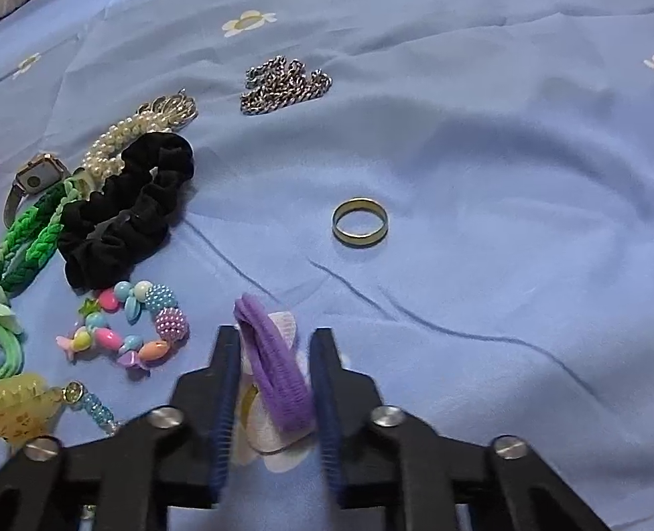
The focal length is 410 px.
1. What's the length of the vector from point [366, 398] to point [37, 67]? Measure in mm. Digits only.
512
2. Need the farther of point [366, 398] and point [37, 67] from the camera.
point [37, 67]
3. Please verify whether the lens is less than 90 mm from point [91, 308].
no
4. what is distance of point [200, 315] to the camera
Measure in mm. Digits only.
162
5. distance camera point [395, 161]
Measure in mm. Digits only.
184
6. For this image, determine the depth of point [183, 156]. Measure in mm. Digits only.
191
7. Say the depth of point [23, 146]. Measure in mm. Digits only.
273
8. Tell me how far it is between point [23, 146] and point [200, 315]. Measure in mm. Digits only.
264
